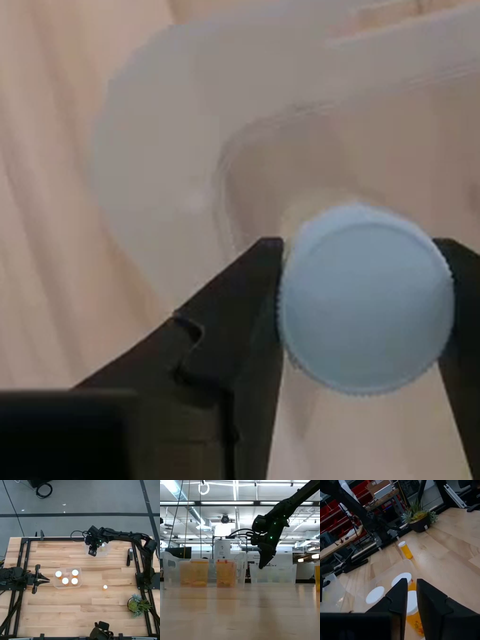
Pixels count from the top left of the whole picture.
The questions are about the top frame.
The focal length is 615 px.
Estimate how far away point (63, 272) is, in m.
0.171
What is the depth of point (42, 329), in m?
0.170
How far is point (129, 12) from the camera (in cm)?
17.6
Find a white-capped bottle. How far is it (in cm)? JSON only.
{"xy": [365, 295], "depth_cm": 9.0}
